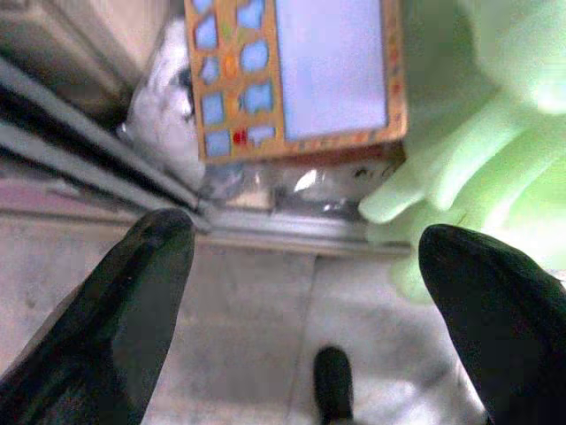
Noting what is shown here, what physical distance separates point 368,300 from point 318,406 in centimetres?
20.2

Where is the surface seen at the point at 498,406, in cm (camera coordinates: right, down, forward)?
(4.3, 3.9, 7.2)

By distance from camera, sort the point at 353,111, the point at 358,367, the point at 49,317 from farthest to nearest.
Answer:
the point at 358,367 → the point at 353,111 → the point at 49,317

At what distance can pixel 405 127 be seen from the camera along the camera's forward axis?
0.780 feet

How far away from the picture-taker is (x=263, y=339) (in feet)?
2.121

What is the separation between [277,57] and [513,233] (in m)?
0.209

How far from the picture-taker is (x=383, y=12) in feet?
0.770

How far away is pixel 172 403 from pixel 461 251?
0.690 m

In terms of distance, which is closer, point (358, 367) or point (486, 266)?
point (486, 266)

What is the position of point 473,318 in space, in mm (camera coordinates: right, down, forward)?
(42, 23, 80)

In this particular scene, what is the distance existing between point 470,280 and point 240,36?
27.5 cm

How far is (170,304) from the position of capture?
0.085 metres

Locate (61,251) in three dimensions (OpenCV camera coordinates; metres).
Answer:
(-0.443, 0.077, 0.711)

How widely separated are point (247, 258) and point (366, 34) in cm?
48.3

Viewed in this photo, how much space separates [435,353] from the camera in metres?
0.626

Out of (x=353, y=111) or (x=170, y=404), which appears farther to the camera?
(x=170, y=404)

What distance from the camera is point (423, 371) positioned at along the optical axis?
0.625 metres

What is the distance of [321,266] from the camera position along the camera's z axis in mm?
655

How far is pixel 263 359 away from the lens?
0.640m

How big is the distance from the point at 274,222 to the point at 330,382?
292 millimetres

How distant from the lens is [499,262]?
0.240 ft

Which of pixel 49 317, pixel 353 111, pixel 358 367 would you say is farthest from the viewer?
pixel 358 367

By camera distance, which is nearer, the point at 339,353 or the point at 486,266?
the point at 486,266
